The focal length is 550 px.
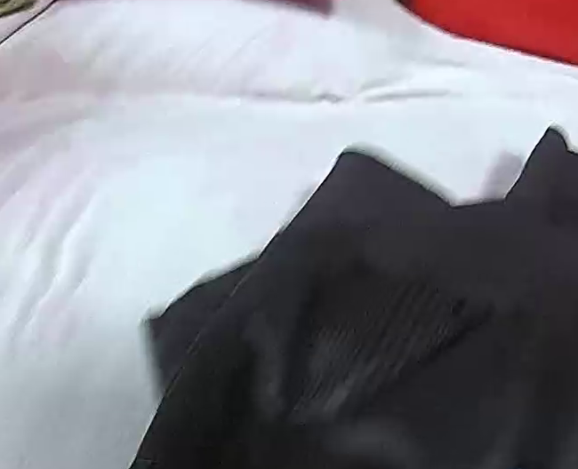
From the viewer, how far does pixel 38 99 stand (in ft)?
1.621

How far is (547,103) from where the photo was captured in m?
0.470

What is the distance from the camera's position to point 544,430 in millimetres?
160

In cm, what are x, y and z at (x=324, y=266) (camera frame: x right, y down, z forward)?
(1.4, 1.3, 21.8)

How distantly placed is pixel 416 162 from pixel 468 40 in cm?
28.6

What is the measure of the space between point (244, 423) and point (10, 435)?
124 mm

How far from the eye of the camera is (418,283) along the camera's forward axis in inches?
8.48

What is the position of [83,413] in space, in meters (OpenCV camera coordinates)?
(-0.091, 0.074, 0.215)

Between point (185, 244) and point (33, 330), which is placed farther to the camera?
point (185, 244)

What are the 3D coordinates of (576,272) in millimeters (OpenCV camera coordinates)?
(130, 14, 223)

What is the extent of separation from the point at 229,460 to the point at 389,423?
0.053m

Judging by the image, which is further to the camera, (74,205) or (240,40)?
(240,40)

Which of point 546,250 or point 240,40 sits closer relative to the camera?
point 546,250

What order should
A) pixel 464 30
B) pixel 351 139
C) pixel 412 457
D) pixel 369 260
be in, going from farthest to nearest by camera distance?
1. pixel 464 30
2. pixel 351 139
3. pixel 369 260
4. pixel 412 457

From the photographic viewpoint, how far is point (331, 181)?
10.74 inches

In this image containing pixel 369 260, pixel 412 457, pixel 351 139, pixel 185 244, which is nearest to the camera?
pixel 412 457

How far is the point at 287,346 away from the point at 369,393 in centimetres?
3.2

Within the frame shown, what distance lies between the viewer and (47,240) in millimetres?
303

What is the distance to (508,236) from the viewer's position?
0.800 feet

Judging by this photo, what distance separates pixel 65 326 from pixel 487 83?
429mm

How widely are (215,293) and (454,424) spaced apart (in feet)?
0.387

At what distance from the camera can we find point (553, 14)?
61.2 centimetres

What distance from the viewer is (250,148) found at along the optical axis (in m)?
0.390
